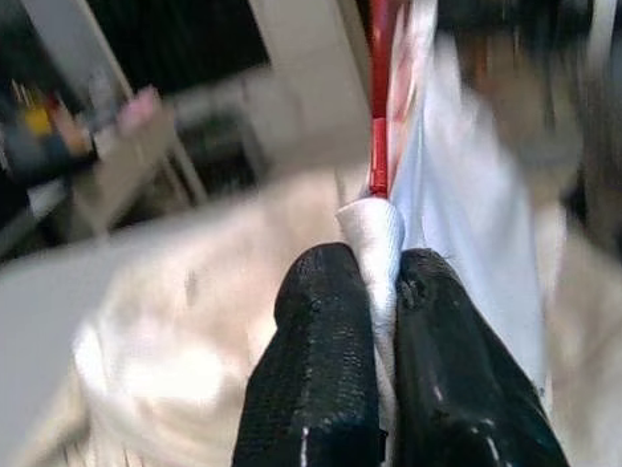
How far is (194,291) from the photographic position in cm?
40.7

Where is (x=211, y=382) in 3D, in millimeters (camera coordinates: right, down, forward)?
(-49, 73, 263)

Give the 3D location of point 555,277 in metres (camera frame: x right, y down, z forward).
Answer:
(0.172, 0.031, 0.370)

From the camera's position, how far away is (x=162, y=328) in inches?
12.24

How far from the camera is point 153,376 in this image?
0.897 feet

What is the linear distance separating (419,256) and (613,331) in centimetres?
28.0

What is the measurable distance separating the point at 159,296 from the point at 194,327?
5.31 inches

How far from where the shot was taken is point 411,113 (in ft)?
0.375

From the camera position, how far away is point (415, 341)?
68 mm

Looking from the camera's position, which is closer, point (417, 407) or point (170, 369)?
point (417, 407)

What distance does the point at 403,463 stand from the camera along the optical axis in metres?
0.064

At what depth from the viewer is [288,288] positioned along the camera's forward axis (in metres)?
0.082

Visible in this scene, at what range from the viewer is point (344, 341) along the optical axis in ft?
0.217

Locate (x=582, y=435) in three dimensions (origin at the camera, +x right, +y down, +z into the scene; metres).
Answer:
(0.139, 0.103, 0.268)

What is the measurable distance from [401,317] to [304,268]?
0.056 ft

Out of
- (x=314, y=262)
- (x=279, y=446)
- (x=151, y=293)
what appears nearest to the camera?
(x=279, y=446)

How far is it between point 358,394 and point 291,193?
384 mm

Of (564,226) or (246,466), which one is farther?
(564,226)

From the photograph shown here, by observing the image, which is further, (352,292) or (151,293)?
(151,293)

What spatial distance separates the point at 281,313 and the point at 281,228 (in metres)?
0.344

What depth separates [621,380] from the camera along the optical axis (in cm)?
27.9

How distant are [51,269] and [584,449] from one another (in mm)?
728

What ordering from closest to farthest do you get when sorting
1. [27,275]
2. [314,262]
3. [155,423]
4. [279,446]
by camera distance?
1. [279,446]
2. [314,262]
3. [155,423]
4. [27,275]
